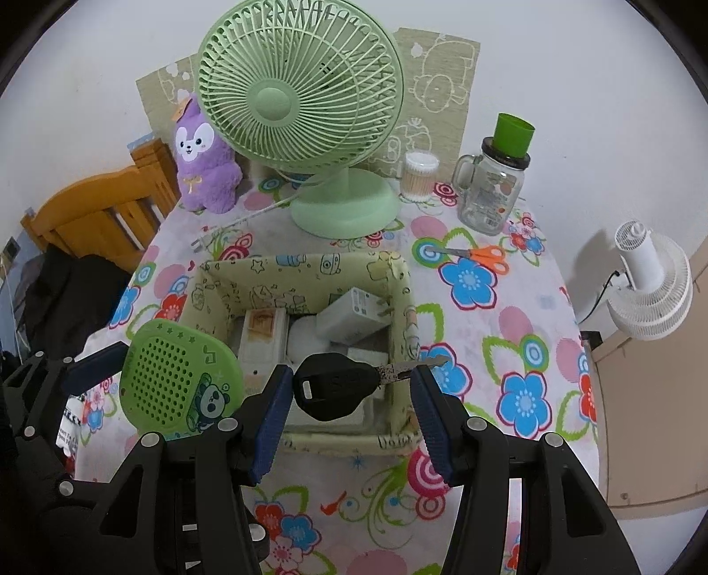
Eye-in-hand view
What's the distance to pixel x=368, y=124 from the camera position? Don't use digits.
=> Twenty-one centimetres.
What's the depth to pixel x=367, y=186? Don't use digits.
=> Forty-one centimetres.
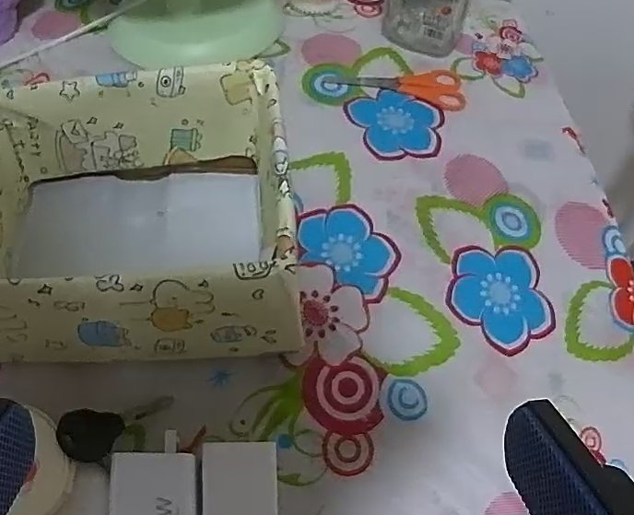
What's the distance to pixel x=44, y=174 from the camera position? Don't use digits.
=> Thirty-eight centimetres.
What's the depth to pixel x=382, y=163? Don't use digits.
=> Forty-four centimetres.
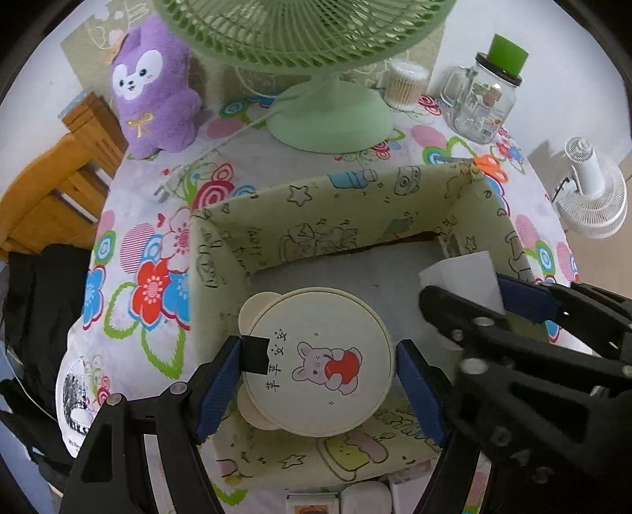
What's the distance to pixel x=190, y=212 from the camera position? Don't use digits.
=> Twenty-four centimetres.
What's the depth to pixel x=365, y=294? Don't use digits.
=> Twenty centimetres.
